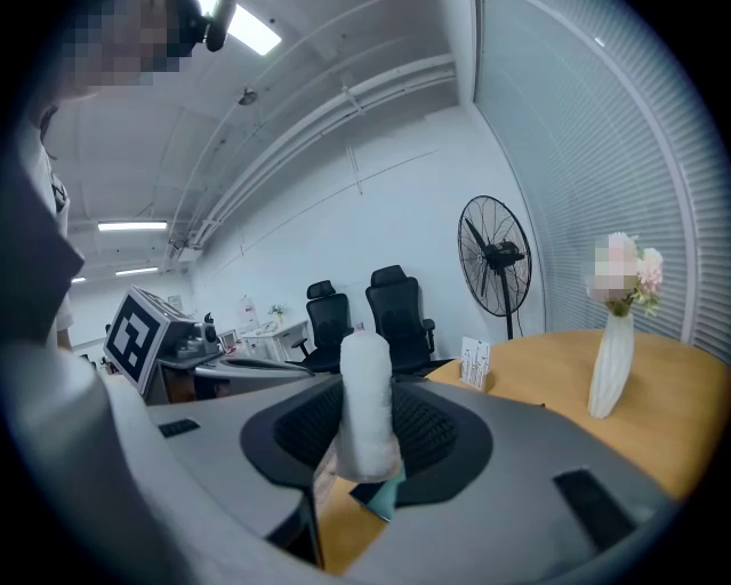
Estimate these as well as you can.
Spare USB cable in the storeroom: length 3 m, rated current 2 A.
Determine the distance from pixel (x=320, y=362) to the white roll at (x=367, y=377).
It comes to 1.70 meters.
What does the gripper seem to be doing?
Holding a white cylindrical object
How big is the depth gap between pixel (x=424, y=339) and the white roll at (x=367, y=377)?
About 1.41 meters further away.
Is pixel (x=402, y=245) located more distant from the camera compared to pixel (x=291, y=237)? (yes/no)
No
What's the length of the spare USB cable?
The spare USB cable is 3 m long.
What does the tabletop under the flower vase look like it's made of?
Wood or wood-look laminate
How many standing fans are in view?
There is one standing fan.
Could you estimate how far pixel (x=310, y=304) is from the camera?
2.10 meters from the camera.
